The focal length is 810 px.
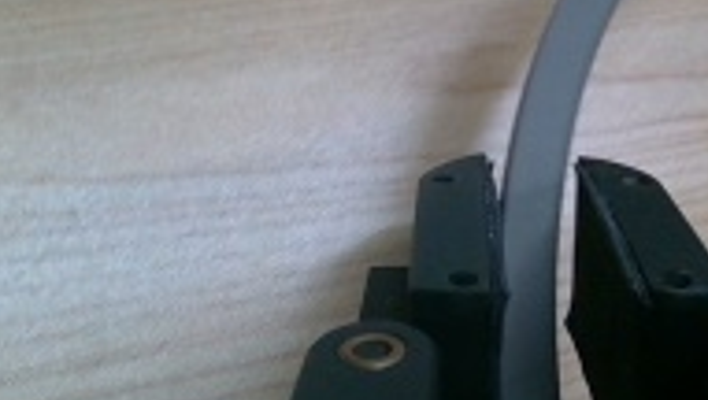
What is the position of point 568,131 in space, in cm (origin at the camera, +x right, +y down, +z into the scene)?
(2.7, -0.9, 9.7)

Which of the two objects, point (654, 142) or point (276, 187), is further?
point (654, 142)

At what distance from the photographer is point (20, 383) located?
0.096m

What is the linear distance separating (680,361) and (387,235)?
0.050m

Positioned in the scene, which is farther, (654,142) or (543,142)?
(654,142)

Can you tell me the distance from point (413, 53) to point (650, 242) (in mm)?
57

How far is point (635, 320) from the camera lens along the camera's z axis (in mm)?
73

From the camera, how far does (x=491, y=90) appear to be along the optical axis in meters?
0.126

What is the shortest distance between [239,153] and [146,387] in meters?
0.032

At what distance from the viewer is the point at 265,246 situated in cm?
10.9

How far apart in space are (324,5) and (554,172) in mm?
47

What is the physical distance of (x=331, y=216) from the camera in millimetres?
112

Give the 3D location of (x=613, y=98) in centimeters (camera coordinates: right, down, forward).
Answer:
(4.5, -1.8, 13.3)

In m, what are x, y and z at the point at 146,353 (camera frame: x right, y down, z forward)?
(-0.024, 0.018, 0.101)

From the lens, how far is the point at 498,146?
0.123 meters

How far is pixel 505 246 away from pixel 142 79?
5.3cm

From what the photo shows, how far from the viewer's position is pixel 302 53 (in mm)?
119

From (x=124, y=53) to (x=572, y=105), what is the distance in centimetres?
5.9

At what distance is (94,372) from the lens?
0.323 feet

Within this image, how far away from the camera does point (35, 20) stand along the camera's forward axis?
0.357 ft

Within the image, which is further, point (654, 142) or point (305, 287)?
point (654, 142)
